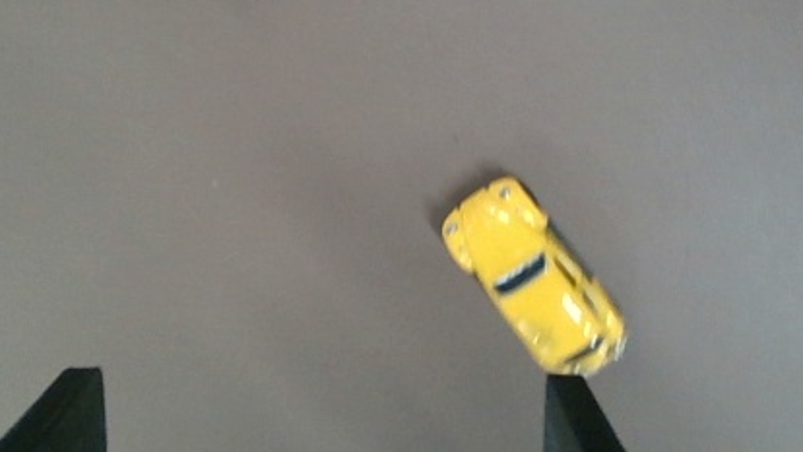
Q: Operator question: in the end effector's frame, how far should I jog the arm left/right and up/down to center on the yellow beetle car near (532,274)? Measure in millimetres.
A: Right 83 mm and down 36 mm.
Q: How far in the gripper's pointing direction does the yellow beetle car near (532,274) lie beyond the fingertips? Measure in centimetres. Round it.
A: Approx. 18 cm.
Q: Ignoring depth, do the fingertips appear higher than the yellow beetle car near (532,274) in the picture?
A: No.
